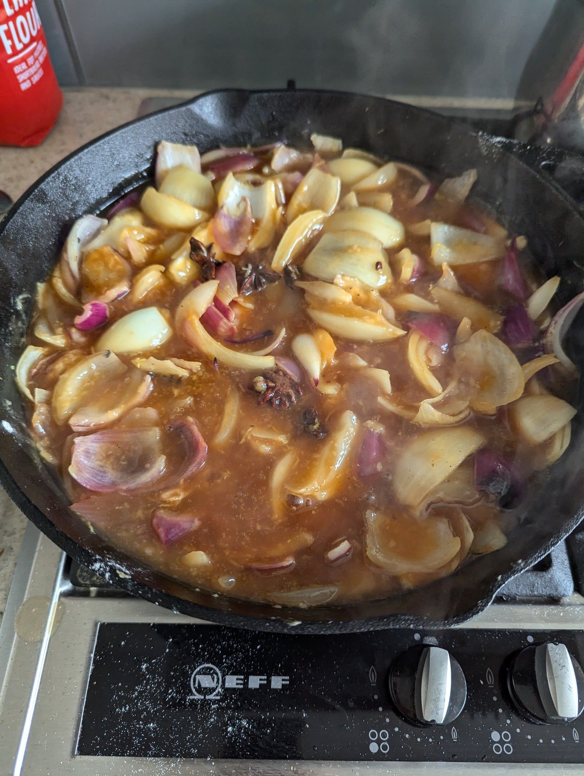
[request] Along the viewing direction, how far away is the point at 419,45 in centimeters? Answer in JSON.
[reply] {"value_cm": 49.6}
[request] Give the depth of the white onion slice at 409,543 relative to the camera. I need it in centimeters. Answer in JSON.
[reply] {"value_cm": 33.5}
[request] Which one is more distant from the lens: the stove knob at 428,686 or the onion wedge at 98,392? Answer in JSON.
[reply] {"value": "onion wedge"}
